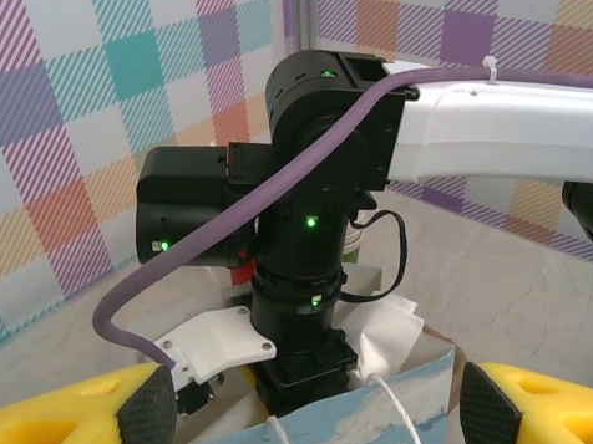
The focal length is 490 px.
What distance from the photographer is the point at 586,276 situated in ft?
2.467

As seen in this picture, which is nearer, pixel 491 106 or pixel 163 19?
pixel 491 106

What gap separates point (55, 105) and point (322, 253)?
1.751 ft

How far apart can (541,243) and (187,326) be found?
0.772 metres

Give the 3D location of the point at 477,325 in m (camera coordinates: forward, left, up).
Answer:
(0.685, -0.256, -0.146)

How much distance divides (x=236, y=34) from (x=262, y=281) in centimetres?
68.0

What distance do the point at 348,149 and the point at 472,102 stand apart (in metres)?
0.073

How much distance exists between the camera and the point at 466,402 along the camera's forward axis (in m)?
0.091

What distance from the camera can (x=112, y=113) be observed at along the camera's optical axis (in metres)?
0.734

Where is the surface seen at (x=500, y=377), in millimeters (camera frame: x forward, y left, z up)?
(80, -34, -26)

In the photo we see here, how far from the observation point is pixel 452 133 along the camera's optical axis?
0.258m

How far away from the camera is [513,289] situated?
73.6 centimetres

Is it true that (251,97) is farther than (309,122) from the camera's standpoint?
Yes

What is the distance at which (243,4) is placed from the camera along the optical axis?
2.820 ft

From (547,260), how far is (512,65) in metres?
0.326

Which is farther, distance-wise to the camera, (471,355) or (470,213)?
(470,213)

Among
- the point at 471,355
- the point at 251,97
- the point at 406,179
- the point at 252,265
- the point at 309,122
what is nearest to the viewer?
the point at 309,122

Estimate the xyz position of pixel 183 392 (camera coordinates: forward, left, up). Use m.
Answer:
(0.302, 0.068, -0.103)

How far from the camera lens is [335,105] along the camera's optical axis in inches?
9.34

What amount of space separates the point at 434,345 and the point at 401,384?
0.065 meters

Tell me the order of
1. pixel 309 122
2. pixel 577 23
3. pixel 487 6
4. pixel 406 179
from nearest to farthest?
pixel 309 122 → pixel 406 179 → pixel 577 23 → pixel 487 6

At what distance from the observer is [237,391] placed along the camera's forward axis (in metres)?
0.331

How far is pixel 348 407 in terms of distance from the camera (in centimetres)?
28.3
